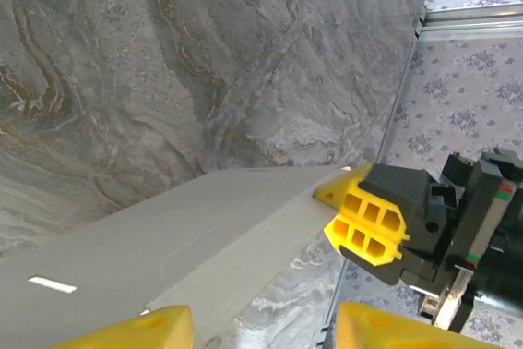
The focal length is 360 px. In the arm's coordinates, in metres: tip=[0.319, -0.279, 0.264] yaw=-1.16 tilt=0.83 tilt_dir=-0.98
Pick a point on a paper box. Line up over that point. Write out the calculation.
Paper box: at (169, 250)
Spot straight below the gripper: (5, 164)
Error right in the picture ≈ 0.021 m
Error up in the picture ≈ -0.016 m
Picture right, in the arm's axes = (cos(yaw), sin(yaw)) = (cos(-1.16), sin(-1.16)) = (0.399, -0.917)
Picture up, in the arm's axes = (-sin(yaw), cos(yaw)) = (0.917, 0.399)
Move = error right × picture right + error up × picture up = 0.021 × (0.399, -0.917) + (-0.016) × (0.917, 0.399) = (-0.006, -0.026) m
New position = tip + move = (0.319, -0.279) + (-0.006, -0.026) = (0.313, -0.305) m
Length of the move = √((-0.006)² + (-0.026)²) = 0.027 m
Already lined up (within 0.02 m)? 0.027 ≥ 0.02, so no
